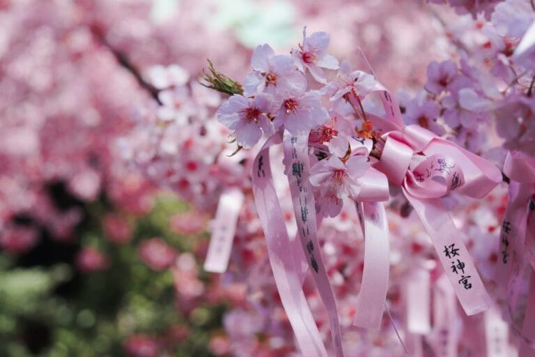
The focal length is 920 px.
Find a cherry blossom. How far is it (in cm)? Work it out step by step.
Position in the image: (273, 73)
Endpoints: (253, 68), (306, 80)
Apparent size = √((306 - 253)² + (80 - 68)²) = 54 px
Actual size ≈ 3.3 cm
Depth = focal length × actual size / apparent size = 920 × 3.3 / 54 = 56.2 cm
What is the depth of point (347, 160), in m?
0.580
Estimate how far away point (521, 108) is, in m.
0.566
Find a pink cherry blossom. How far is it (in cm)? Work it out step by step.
Position in the image: (338, 180)
Endpoints: (322, 210), (357, 155)
Apparent size = √((357 - 322)² + (210 - 155)²) = 65 px
Actual size ≈ 4.1 cm
Depth = focal length × actual size / apparent size = 920 × 4.1 / 65 = 58.0 cm
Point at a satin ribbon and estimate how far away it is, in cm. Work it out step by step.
Position in the image: (434, 183)
Endpoints: (359, 49), (486, 308)
Apparent size = √((486 - 359)² + (308 - 49)²) = 288 px
Actual size ≈ 19.5 cm
Depth = focal length × actual size / apparent size = 920 × 19.5 / 288 = 62.3 cm
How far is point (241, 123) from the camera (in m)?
0.577
